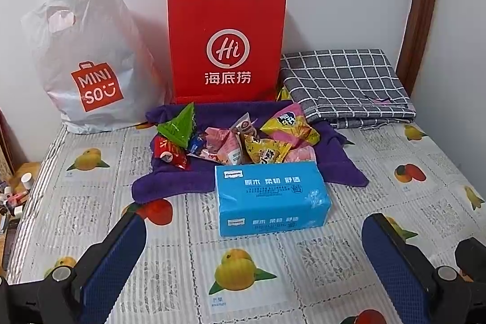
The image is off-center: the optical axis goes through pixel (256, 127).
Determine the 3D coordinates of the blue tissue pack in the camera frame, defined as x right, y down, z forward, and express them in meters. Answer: [0.025, 0.080, 0.357]
